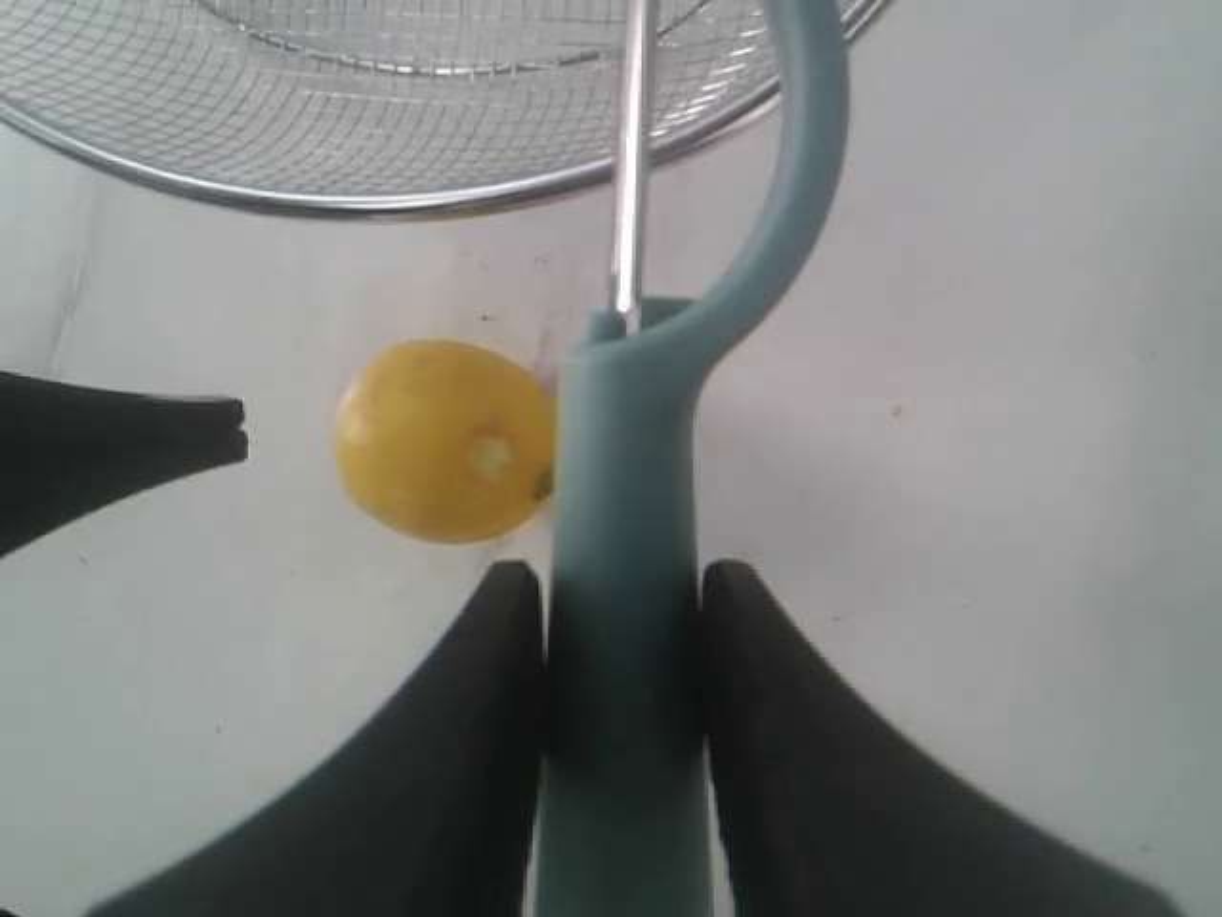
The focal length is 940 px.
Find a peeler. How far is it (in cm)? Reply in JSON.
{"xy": [627, 478], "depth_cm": 10.8}
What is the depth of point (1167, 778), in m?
0.247
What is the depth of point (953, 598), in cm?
25.9
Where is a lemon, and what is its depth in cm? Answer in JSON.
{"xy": [445, 442], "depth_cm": 24.9}
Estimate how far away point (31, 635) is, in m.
0.361
